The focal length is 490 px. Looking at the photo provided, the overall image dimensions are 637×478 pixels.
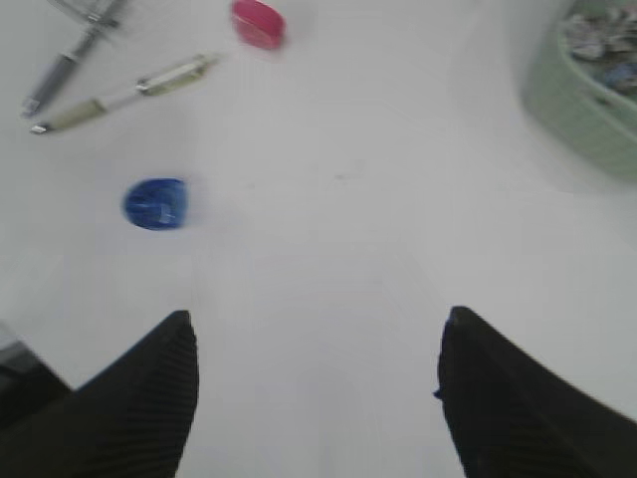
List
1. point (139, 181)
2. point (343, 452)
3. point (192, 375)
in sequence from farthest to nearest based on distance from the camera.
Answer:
point (139, 181)
point (343, 452)
point (192, 375)

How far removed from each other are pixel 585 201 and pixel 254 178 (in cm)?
24.0

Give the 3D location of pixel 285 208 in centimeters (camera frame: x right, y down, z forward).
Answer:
(-2.6, -0.9, 36.0)

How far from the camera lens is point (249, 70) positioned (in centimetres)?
37.9

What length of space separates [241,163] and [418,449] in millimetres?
237

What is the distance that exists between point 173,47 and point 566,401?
1.249 ft

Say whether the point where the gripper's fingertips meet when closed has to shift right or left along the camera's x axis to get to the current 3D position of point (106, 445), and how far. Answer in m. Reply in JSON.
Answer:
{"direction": "left", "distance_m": 0.030}

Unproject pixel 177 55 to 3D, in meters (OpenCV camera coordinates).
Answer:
(-0.112, -0.129, 0.383)

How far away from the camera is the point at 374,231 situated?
355mm

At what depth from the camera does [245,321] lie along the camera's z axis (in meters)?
0.348

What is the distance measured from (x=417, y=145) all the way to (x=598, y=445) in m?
0.312

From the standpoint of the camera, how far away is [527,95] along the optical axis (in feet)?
1.190

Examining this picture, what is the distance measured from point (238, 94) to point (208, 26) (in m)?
0.062

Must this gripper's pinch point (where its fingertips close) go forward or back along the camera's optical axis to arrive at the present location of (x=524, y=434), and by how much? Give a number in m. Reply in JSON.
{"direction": "back", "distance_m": 0.044}

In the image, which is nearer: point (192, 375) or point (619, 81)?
point (192, 375)

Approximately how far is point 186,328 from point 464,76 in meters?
0.323

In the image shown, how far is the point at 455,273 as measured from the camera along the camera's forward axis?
34.8 cm

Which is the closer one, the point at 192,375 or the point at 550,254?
the point at 192,375

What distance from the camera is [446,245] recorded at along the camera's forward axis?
1.153ft

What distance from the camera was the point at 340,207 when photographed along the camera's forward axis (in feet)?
1.175

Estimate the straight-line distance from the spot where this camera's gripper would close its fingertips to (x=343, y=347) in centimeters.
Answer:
23.2

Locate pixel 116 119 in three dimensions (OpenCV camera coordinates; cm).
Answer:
(-15.6, -7.7, 37.7)

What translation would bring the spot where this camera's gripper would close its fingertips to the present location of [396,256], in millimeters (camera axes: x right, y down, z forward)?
(56, 1, 230)

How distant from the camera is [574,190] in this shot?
35.4 cm

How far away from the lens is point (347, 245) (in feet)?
1.160

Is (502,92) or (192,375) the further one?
(502,92)

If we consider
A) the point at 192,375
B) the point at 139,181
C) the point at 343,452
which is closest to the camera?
the point at 192,375
